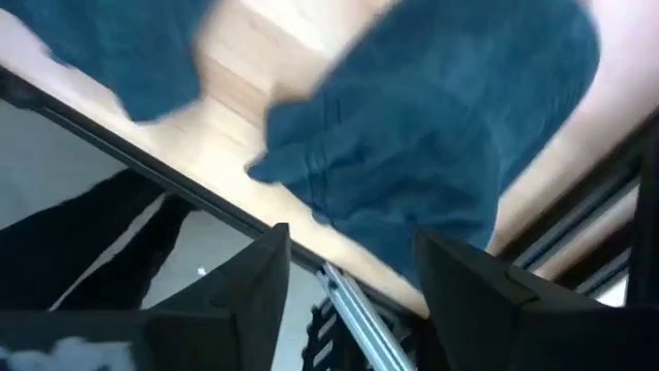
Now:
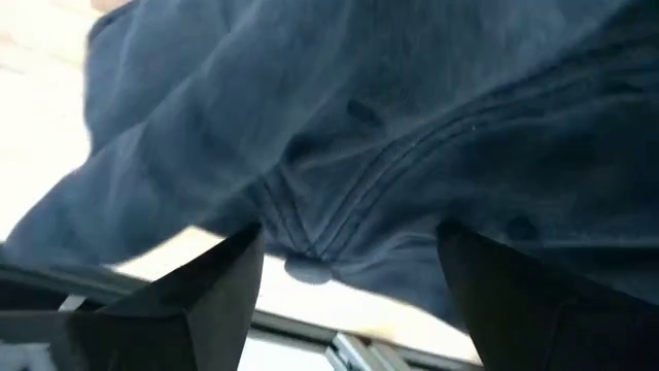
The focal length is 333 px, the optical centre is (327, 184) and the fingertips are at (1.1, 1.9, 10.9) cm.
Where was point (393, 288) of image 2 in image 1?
[359, 236]
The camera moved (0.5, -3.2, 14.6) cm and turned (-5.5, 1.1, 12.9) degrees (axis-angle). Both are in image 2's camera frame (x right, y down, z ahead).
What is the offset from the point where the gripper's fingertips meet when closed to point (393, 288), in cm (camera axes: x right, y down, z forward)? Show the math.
Match in image 1: (359, 236)
Lens distortion: small
Without the rotation = (359, 236) rotated by (5.5, -1.1, -12.9) degrees = (359, 196)
Parallax in y = 196 - 288 = -92 px
Pixels from centre = 196 - 184 = 12 px
Depth = (focal length × move down - pixels from centre × move ahead) / parallax = (333 × (-3.2) - 12 × 14.6) / (-92) = (-1065.6 - 175.2) / (-92) = -1240.8 / (-92) = 13.5 cm
Right of the camera = (x - centre x) × depth / focal length = (393 - 327) × 13.5 / 333 = 2.7 cm
Down from the camera = (y - centre y) × depth / focal length = (288 - 184) × 13.5 / 333 = 4.2 cm
From the fingertips = (right, down, depth) - fingertips = (2.7, 4.2, 13.5) - (1.1, 1.9, 10.9) = (1.6, 2.3, 2.6) cm
Between the fingers? no
